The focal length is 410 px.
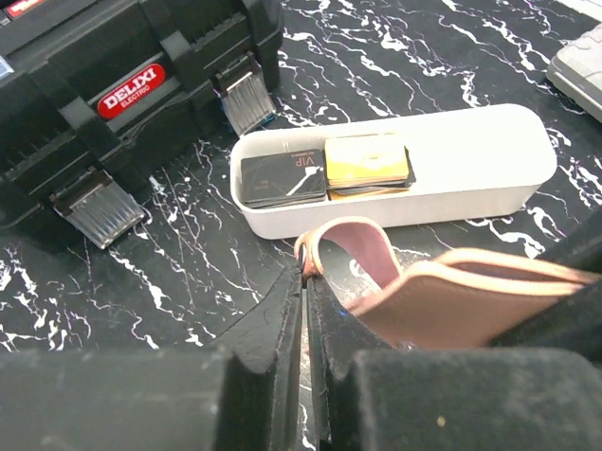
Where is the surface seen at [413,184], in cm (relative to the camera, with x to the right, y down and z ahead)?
(13.7, -5.0, 49.4)

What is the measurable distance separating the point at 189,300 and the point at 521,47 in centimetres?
57.7

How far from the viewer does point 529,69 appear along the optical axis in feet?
1.859

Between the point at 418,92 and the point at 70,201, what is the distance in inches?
17.96

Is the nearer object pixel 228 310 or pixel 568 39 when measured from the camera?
pixel 228 310

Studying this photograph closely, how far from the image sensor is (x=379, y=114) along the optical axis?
0.556 metres

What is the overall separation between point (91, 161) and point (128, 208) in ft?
0.260

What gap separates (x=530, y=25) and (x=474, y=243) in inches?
14.86

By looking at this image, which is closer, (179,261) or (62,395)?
(62,395)

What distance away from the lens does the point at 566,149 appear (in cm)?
50.8

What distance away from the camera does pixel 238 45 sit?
0.468 metres

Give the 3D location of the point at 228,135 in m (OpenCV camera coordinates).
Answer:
(-0.098, -0.124, 0.564)

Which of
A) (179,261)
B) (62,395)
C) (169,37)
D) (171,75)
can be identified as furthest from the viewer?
(179,261)

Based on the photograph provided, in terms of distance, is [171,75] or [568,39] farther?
[568,39]

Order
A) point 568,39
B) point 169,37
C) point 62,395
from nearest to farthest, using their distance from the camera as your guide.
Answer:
1. point 62,395
2. point 169,37
3. point 568,39

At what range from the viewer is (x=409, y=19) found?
2.064 ft

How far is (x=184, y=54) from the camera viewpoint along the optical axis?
425 millimetres

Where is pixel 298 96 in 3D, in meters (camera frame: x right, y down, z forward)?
(-0.004, -0.183, 0.582)

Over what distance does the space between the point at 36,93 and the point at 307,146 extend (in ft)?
0.873

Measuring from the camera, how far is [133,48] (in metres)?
0.403

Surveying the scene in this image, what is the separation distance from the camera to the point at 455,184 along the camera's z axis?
1.629 ft

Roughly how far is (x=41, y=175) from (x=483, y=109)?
18.33 inches

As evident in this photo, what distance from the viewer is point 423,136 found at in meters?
0.474
